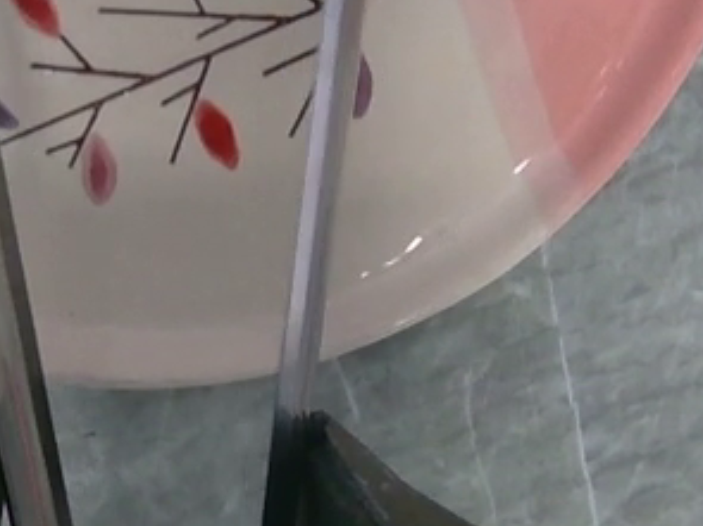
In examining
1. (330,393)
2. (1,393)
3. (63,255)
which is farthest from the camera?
(330,393)

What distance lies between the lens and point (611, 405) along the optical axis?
0.22 metres

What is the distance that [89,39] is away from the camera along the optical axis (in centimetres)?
16.1

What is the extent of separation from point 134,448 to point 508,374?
3.25 inches

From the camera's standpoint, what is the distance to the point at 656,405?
0.722ft

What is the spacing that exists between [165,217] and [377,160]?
0.135ft

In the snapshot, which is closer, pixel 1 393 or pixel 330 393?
pixel 1 393

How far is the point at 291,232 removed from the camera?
18.0 centimetres

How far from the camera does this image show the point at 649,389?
0.22 m

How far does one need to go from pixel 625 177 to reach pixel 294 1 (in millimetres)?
79

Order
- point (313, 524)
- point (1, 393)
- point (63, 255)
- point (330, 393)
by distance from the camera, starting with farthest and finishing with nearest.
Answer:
point (330, 393)
point (63, 255)
point (1, 393)
point (313, 524)

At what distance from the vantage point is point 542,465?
0.22 metres

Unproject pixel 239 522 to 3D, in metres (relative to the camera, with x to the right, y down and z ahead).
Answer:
(-0.025, 0.058, 0.206)

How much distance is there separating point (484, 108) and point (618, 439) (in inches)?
3.41

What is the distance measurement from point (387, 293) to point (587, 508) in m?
0.08

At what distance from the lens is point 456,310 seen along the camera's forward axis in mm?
202

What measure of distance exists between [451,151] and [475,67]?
0.02m

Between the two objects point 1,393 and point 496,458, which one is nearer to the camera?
point 1,393

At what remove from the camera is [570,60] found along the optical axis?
18.2 cm

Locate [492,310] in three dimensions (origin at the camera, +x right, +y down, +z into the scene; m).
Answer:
(0.029, 0.010, 0.204)

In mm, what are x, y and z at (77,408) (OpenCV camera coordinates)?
(-57, 31, 189)

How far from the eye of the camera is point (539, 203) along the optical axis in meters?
0.19

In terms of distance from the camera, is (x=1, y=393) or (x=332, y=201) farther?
(x=332, y=201)
